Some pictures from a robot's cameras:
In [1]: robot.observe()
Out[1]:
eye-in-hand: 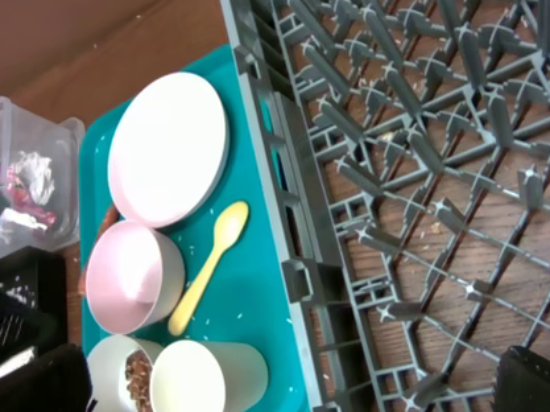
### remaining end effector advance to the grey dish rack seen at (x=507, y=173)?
9.4 inches

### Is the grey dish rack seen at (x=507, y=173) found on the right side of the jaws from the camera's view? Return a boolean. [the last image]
True

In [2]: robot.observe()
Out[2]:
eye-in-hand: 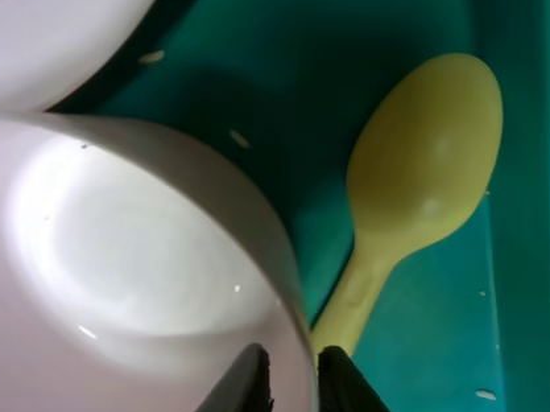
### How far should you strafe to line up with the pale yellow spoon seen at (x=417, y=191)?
Right 1.2 inches

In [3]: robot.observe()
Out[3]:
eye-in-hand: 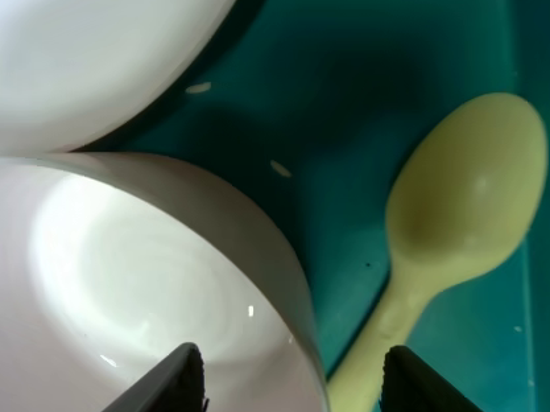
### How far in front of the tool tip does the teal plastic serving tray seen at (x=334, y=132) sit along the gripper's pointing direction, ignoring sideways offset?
1.5 inches

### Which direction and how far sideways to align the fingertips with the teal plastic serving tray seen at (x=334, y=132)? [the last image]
Right 0.4 inches

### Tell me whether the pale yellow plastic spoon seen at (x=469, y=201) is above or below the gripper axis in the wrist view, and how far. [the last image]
Up 1.2 inches

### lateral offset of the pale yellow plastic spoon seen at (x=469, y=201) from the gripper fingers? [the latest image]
Right 1.7 inches

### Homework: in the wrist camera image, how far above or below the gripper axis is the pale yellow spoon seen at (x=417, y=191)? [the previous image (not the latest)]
Up 1.2 inches

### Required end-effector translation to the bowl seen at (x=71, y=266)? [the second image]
Left 2.7 inches, up 0.0 inches, forward 1.6 inches

